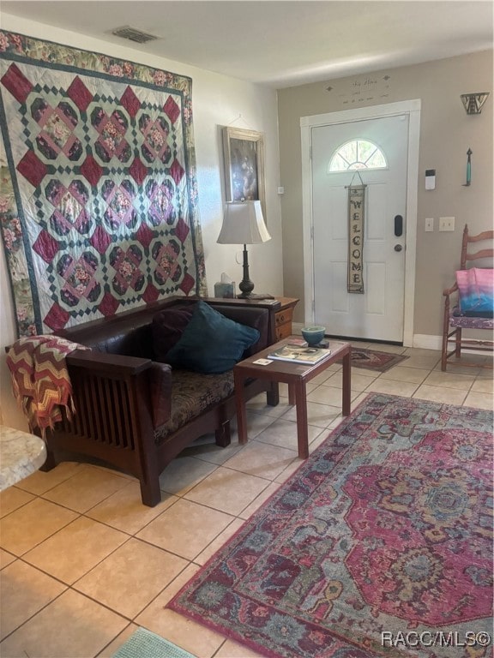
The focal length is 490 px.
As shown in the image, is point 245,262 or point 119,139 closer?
point 119,139

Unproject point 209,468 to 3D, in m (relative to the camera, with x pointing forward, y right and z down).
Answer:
(2.65, -0.20, 0.75)

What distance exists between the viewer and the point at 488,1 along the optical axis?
269 centimetres

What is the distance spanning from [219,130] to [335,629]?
3.57 meters

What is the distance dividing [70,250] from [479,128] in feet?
10.5

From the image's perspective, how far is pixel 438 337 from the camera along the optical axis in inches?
172

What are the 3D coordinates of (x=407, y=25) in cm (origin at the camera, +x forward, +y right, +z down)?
(301, 98, -185)

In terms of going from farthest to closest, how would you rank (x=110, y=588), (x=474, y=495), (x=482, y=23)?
(x=482, y=23) > (x=474, y=495) > (x=110, y=588)

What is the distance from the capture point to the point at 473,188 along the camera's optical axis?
12.9 feet

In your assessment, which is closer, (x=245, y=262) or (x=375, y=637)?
(x=375, y=637)

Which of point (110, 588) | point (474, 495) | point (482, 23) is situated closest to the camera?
point (110, 588)

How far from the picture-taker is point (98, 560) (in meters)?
2.00

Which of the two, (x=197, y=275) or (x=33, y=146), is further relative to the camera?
(x=197, y=275)

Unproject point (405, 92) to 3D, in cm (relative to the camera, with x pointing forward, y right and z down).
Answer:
(407, 130, -195)

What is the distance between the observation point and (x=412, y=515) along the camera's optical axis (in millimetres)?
2164

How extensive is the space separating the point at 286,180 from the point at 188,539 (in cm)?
366

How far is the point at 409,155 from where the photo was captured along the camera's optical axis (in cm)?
416

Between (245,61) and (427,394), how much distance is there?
8.92 feet

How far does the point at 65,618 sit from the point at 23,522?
0.68 metres

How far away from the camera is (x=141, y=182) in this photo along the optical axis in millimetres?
3314

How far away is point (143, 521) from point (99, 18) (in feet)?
8.45

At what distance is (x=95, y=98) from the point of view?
2943mm

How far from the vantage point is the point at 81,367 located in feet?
7.61
